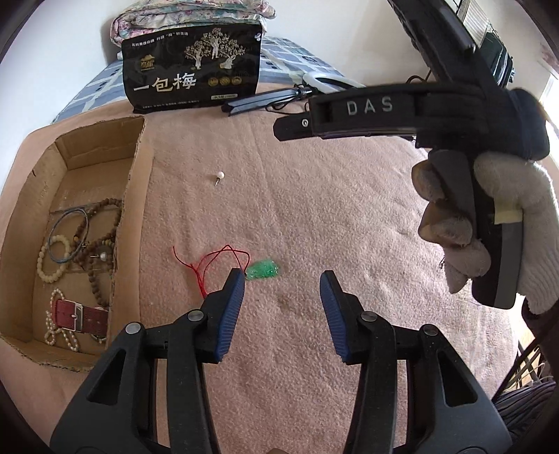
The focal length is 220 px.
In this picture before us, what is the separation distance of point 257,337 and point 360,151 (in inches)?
12.38

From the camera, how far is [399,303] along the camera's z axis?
0.192 m

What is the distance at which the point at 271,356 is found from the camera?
14.8cm

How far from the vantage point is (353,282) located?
0.651ft

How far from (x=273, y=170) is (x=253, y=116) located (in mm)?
138

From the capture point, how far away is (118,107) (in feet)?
0.976

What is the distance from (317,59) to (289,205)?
910mm

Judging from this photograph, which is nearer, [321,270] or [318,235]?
[321,270]

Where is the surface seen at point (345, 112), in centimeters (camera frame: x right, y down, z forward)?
(2.8, -4.6, 8.1)

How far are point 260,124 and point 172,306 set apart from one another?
0.949 feet

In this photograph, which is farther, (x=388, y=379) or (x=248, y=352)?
(x=248, y=352)

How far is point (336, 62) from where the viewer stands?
1.344 metres

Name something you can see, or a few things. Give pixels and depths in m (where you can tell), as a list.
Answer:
- red cord (207,261)
- red watch strap (85,316)
- cardboard box (140,182): 0.177 m
- pearl earring (219,176): 0.238 m
- green pendant (264,271): 0.187 m
- black snack bag (194,70): 0.268 m

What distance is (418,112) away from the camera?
0.063 meters

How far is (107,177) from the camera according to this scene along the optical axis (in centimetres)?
20.4

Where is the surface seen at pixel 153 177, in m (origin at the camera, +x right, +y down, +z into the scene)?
(-0.153, -0.052, 0.225)

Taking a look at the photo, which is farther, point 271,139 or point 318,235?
point 271,139

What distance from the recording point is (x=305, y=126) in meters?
0.128
